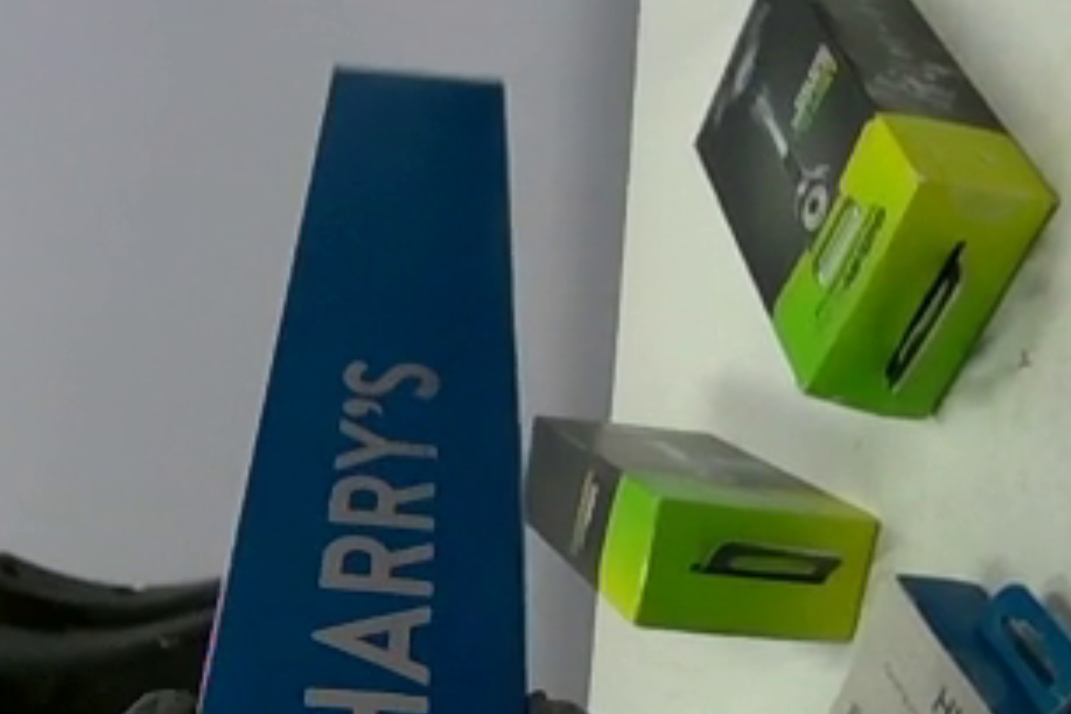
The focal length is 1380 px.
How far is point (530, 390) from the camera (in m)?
0.911
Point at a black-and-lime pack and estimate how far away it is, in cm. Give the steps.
Pixel: (880, 194)
Edges: (750, 264), (979, 92)
Span in pixels = √((979 - 750)² + (264 - 92)²) = 286 px
Physical span ≈ 10.7 cm
Distance from the camera = focal length · physical span / span in pixels = 1380 · 10.7 / 286 = 51.6 cm
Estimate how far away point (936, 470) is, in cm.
52.7
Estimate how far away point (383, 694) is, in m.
0.138
